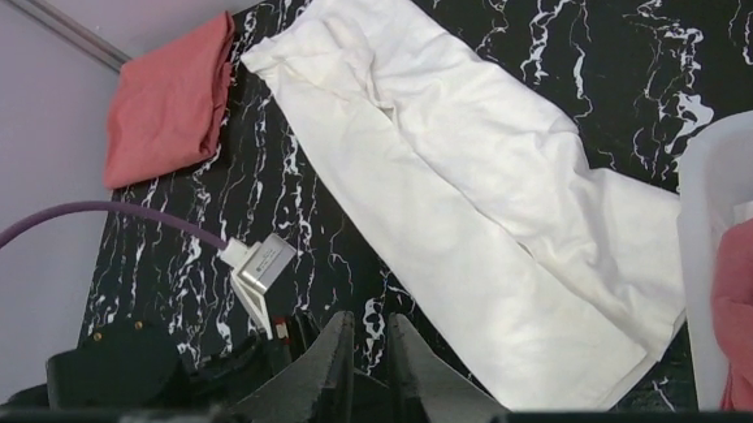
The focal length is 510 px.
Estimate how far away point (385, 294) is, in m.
0.535
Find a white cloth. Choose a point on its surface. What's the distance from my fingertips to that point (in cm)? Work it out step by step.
Where the fingertips would meet: at (368, 327), depth ≈ 14.9 cm
White cloth: at (539, 258), depth ≈ 44.9 cm
Ahead = object depth − fingertip depth = 44.9 − 14.9 = 30.0 cm
Right of the fingertips ≈ 14.7 cm
Down from the fingertips ≈ -2.1 cm
Total distance = √(ahead² + right² + down²) = √(30.0² + 14.7² + (-2.1)²) = 33.5 cm
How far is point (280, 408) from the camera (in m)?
0.082
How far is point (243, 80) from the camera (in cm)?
77.0
